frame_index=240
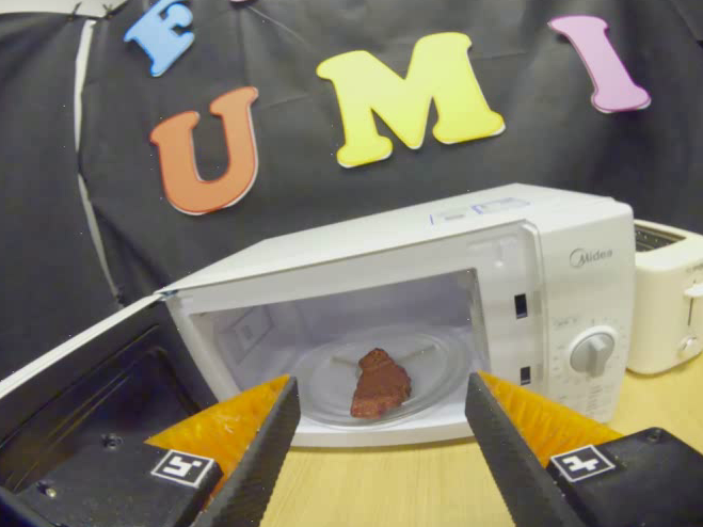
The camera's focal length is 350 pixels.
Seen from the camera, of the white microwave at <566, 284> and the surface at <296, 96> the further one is the surface at <296, 96>.
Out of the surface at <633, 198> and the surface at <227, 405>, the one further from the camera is the surface at <633, 198>.
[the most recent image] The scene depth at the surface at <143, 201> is 0.79 meters.
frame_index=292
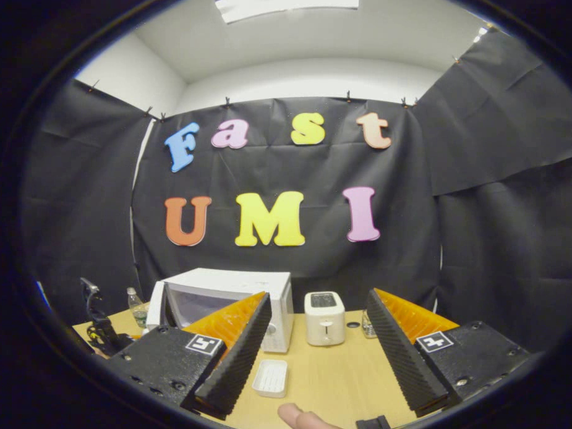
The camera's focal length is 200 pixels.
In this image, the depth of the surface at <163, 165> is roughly 1.12 meters.
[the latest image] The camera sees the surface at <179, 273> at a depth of 1.01 meters.
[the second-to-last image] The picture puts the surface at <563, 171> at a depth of 0.62 meters.
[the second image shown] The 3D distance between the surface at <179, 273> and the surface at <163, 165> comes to 0.78 meters.
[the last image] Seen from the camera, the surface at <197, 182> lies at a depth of 1.10 meters.
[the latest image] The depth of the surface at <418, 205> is 0.94 meters.
